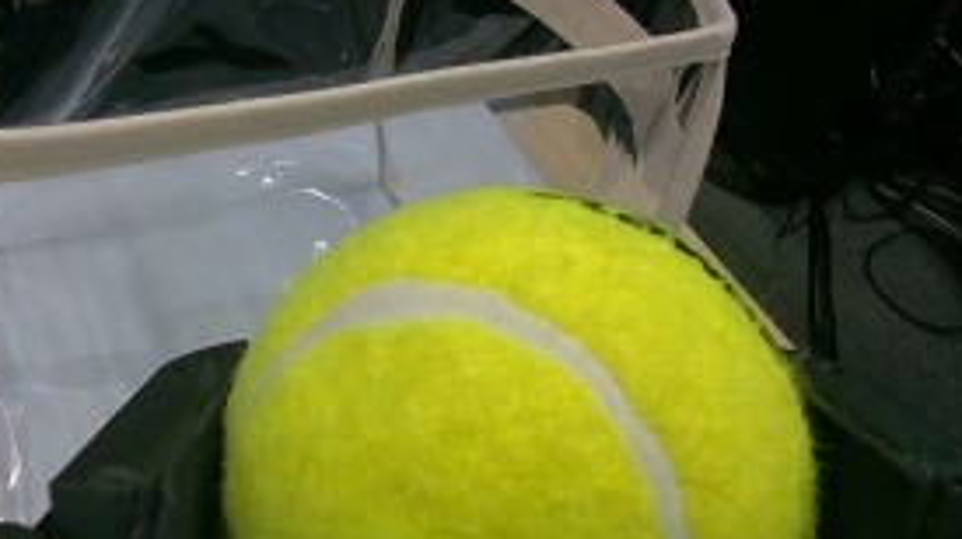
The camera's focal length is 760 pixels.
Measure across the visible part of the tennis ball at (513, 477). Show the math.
Actual span ≈ 5.8 cm
Edge pixels: (225, 477), (813, 477)
Apparent span = 813 - 225 = 588 px
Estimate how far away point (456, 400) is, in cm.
6.5
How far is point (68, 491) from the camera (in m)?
0.066
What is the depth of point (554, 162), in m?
0.525
